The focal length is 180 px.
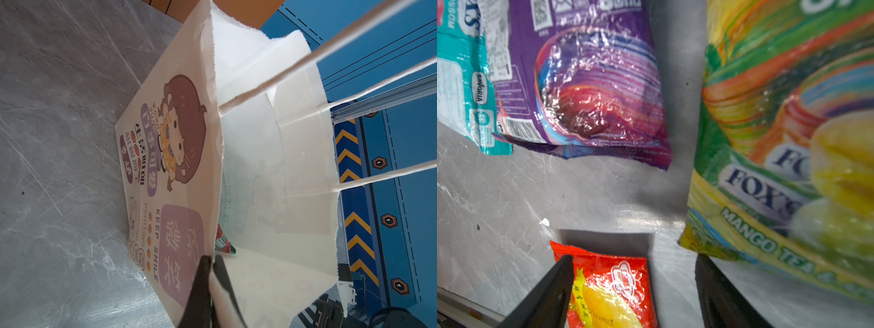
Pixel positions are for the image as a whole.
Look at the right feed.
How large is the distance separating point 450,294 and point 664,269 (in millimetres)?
412

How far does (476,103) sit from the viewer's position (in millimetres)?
121

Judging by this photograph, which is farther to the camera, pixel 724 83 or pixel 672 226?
pixel 672 226

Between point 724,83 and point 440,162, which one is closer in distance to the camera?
point 724,83

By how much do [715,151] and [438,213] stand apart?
14.85 inches

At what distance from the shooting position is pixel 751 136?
6.6 centimetres

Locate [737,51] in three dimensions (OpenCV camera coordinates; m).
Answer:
(0.027, -0.036, 0.066)

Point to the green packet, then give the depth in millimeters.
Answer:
(803, 142), 60 millimeters

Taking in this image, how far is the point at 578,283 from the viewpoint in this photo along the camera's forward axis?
13.4 centimetres

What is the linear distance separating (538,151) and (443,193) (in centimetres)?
23.2

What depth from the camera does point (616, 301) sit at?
5.00 inches

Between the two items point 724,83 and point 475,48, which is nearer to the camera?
point 724,83

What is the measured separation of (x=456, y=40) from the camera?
0.11m

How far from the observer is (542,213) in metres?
0.15

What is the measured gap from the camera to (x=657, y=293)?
0.13 m

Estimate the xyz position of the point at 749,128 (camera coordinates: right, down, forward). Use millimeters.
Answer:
(31, -11, 66)

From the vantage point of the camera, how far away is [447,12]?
102mm

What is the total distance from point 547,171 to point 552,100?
76 mm
